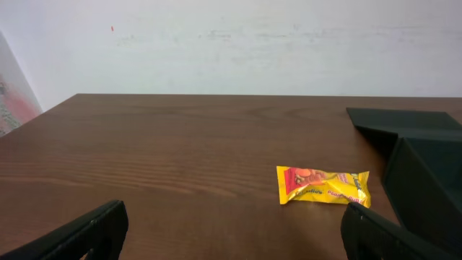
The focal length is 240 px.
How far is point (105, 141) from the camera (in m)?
0.46
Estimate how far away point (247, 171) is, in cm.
36.8
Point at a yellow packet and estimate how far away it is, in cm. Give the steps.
Location: (307, 184)
Opposite edges: (278, 185), (366, 188)
Size in the image = sqrt((366 - 278)**2 + (188 - 185)**2) = 88 px
True size ~ 11.0 cm
Depth = focal length * true size / size in the image = 240 * 11.0 / 88 = 30.0 cm
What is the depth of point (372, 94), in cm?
59.9
